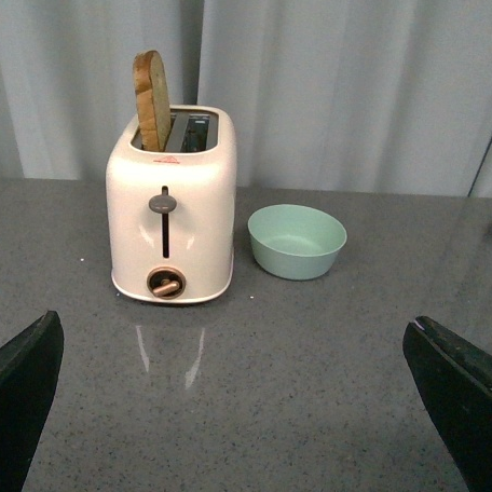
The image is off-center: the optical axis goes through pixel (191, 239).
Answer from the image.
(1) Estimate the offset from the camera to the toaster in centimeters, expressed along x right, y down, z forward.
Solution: (-1.7, -3.6, 38.0)
